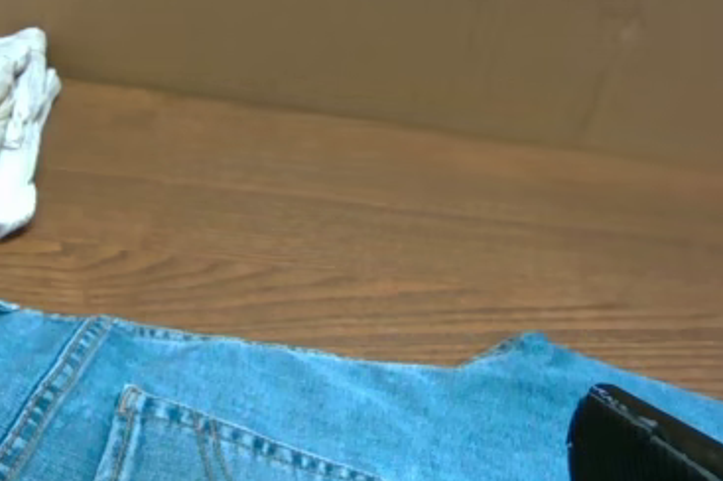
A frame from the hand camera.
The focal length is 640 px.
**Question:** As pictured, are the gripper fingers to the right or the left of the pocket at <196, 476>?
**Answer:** Right.

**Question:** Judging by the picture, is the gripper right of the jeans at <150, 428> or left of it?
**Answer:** Right.

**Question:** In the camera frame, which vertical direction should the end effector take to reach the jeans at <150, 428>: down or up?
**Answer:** Down.

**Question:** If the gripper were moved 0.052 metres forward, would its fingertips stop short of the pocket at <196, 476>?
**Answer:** Yes.

